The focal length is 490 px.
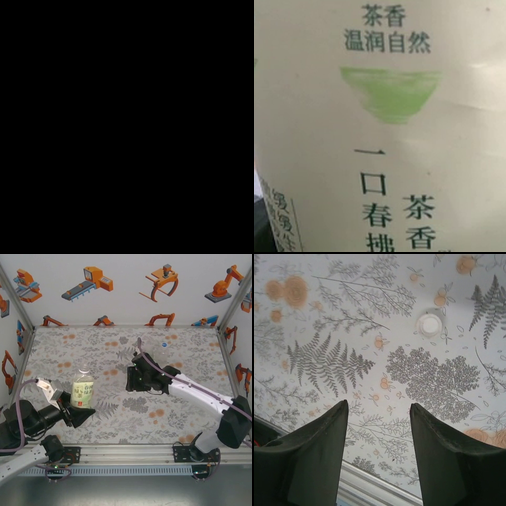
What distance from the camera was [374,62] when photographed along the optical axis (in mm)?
59

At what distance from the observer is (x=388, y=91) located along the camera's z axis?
60mm

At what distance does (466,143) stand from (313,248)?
30mm

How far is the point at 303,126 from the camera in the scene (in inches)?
2.60

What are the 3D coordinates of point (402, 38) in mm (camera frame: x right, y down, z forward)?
(3, -10, 57)

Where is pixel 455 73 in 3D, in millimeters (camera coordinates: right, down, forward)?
(9, -6, 59)

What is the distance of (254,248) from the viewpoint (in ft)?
0.281

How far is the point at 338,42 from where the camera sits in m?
0.059

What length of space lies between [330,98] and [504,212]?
3.0 cm

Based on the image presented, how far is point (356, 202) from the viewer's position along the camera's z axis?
0.226ft

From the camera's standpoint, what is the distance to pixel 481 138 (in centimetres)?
6.4

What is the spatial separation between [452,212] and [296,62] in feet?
0.096

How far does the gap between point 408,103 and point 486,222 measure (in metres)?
0.023

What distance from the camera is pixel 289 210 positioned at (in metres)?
0.077

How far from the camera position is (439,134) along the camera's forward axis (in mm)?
63

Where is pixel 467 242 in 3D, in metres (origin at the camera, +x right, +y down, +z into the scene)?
(0.013, 0.017, 0.071)
